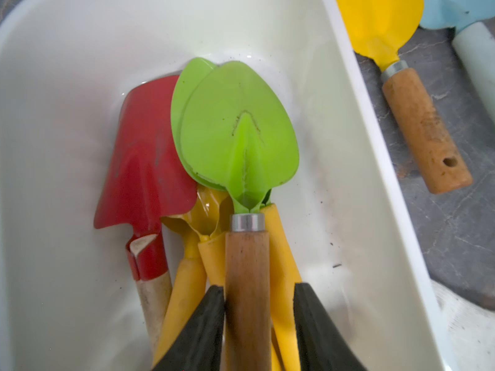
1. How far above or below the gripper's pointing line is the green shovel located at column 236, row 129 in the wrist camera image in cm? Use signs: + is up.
6.0
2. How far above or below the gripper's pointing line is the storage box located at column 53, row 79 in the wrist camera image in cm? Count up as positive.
8.2
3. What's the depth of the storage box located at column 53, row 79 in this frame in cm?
11.4
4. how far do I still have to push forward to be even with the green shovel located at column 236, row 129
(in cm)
5.2
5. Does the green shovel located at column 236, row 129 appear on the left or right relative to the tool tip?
left
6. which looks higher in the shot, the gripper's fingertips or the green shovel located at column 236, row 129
the green shovel located at column 236, row 129
